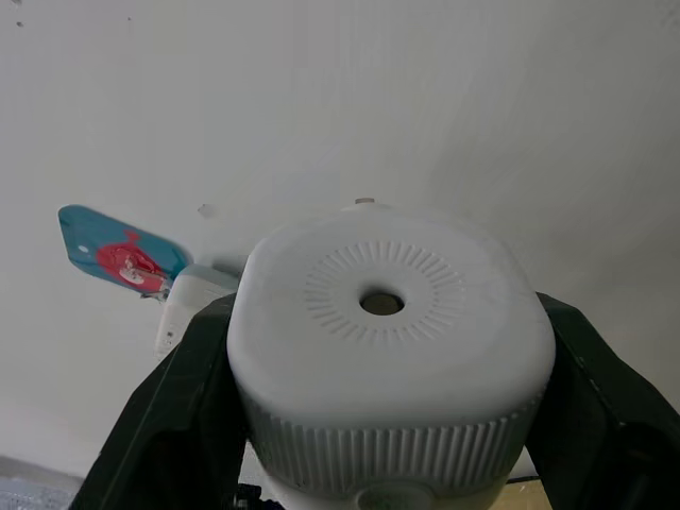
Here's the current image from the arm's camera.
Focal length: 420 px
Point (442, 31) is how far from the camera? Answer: That's 14.0 cm.
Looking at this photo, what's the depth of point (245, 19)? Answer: I'd estimate 15.2 cm.
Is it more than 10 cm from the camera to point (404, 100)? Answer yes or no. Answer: yes
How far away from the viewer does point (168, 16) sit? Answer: Roughly 15.7 cm.
